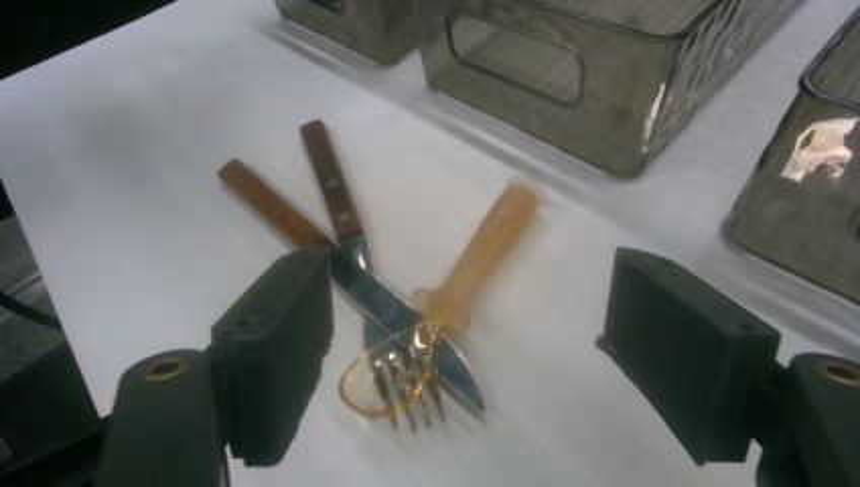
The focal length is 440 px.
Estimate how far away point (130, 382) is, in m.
0.061
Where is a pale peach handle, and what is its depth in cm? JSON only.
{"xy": [443, 301], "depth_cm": 18.3}
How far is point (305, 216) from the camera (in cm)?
23.0
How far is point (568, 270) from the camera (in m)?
0.197
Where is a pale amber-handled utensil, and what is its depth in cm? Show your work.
Position in the image: (398, 360)
Edges: (364, 414), (527, 227)
Apparent span = √((527 − 364)² + (414 − 227)²) = 248 px
Actual span ≈ 11.0 cm
Distance from the camera = focal length × actual span ÷ apparent span = 440 × 11.0 ÷ 248 = 19.5 cm
